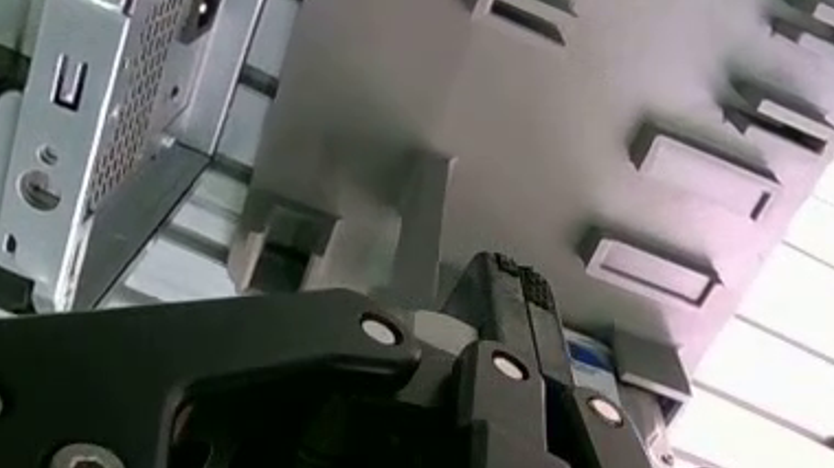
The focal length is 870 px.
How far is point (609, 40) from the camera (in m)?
0.33
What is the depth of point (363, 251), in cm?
37.8
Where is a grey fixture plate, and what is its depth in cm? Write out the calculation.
Pixel: (626, 75)
Edges: (299, 16), (811, 187)
Size in pixels = √((811 − 299)² + (187 − 16)²) = 540 px
Actual size ≈ 21.6 cm
Distance = focal length × actual size ÷ size in pixels = 870 × 21.6 ÷ 540 = 34.8 cm
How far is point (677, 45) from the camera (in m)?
0.33
